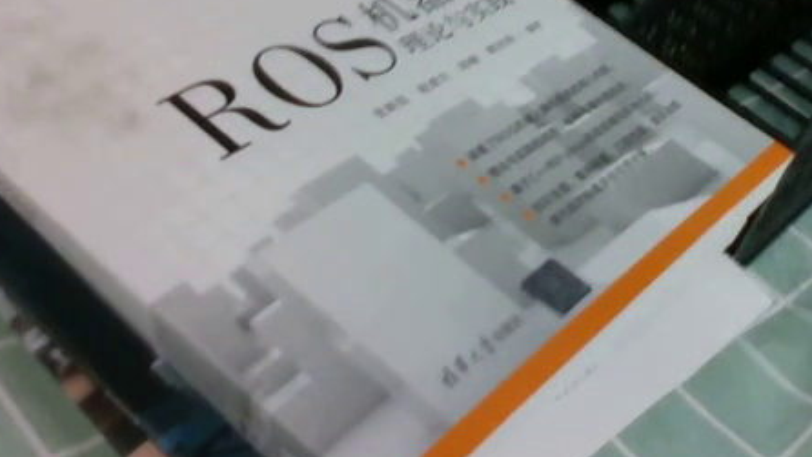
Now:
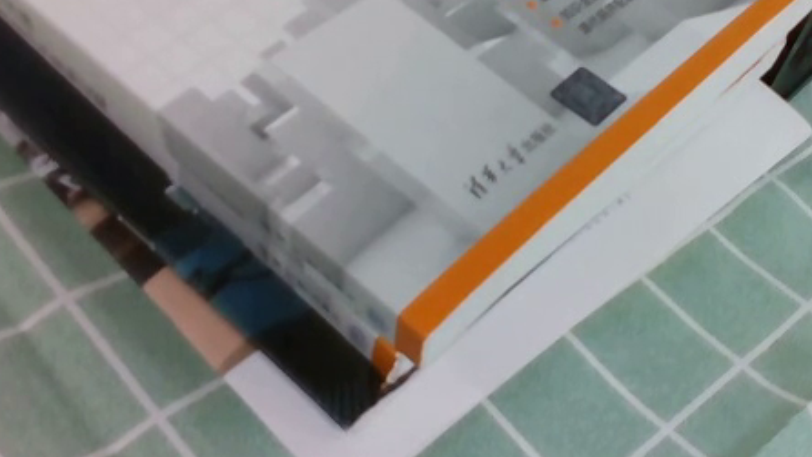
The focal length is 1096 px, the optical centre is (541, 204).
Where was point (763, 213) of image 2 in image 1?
[728, 373]
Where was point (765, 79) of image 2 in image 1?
[728, 250]
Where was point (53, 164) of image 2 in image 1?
[45, 338]
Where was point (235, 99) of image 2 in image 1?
[223, 292]
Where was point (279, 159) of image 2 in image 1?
[262, 351]
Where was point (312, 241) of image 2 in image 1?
[290, 430]
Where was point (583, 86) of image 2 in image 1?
[551, 277]
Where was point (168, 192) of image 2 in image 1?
[154, 366]
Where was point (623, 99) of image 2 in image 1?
[589, 290]
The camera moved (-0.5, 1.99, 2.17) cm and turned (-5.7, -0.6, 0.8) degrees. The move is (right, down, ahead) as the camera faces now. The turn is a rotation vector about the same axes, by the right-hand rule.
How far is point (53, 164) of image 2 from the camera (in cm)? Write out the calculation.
In image 1: (45, 338)
Lens distortion: small
With the camera's turn undone = (45, 338) rotated by (5.7, 0.6, -0.8) degrees = (64, 235)
Shift in y = 235 − 164 = 71 px
Pixels from centre = 235 − 204 = 31 px
Depth = (focal length × move down − pixels from centre × move ahead) ÷ shift = (1096 × 1.99 − 31 × 2.17) ÷ 71 = (2181.04 − 67.27) ÷ 71 = 2113.77 ÷ 71 = 29.8 cm
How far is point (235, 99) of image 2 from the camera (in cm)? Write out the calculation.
In image 1: (223, 292)
Lens distortion: small
With the camera's turn undone = (223, 292) rotated by (5.7, 0.6, -0.8) degrees = (237, 187)
Shift in y = 187 − 99 = 88 px
Pixels from centre = 187 − 204 = -17 px
Depth = (focal length × move down − pixels from centre × move ahead) ÷ shift = (1096 × 1.99 − (-17) × 2.17) ÷ 88 = (2181.04 − (-36.89)) ÷ 88 = 2217.93 ÷ 88 = 25.2 cm
